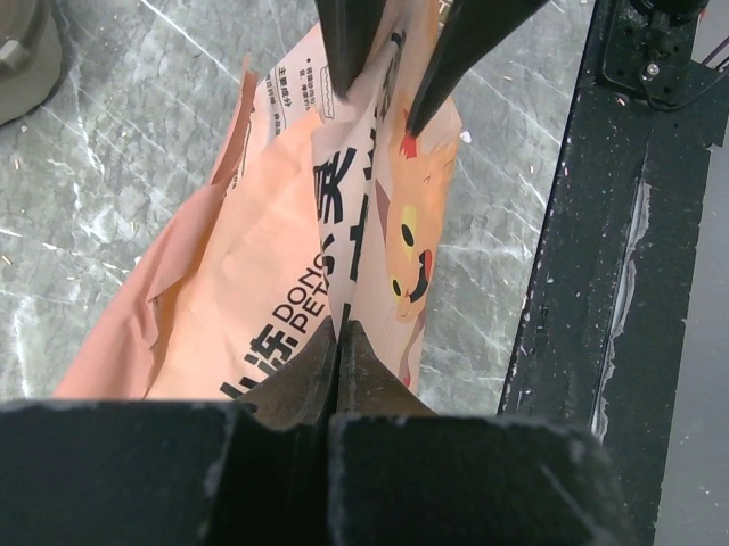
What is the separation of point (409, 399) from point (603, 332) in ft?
0.92

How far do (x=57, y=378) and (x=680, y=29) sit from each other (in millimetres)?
523

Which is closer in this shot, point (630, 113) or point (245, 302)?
point (245, 302)

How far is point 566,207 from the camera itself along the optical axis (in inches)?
12.90

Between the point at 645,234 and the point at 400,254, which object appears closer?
the point at 400,254

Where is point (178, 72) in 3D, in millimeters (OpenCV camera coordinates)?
(-132, -146, 316)

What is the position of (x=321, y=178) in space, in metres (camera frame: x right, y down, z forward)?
(-0.012, -0.030, 0.135)

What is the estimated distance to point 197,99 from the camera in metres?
0.31

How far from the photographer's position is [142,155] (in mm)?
302

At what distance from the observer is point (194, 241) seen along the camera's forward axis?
16.9cm

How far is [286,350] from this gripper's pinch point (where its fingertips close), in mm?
22

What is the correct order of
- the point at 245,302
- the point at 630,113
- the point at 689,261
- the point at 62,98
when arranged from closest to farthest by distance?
the point at 245,302 < the point at 62,98 < the point at 689,261 < the point at 630,113

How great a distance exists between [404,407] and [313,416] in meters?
0.02

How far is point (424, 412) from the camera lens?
7.6cm

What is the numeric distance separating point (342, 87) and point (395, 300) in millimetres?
85

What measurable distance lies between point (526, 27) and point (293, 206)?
294 mm

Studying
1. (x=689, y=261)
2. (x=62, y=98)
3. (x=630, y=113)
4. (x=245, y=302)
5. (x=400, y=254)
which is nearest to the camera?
(x=245, y=302)

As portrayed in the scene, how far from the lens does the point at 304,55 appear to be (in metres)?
0.20

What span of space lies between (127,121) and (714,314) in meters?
0.44

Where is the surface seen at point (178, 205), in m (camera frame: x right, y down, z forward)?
(-0.124, -0.047, 0.298)

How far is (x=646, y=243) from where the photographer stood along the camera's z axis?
325 mm

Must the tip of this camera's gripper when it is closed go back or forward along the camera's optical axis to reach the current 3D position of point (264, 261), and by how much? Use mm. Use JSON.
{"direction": "forward", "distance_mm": 19}

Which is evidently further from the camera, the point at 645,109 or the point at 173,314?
the point at 645,109

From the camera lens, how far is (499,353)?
30.3 centimetres

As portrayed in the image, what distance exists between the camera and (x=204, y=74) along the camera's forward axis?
1.042 feet

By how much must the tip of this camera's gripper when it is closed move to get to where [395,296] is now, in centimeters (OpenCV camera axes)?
(1.9, -0.9, 3.4)

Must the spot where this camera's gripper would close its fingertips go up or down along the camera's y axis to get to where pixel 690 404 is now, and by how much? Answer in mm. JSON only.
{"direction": "down", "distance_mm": 72}
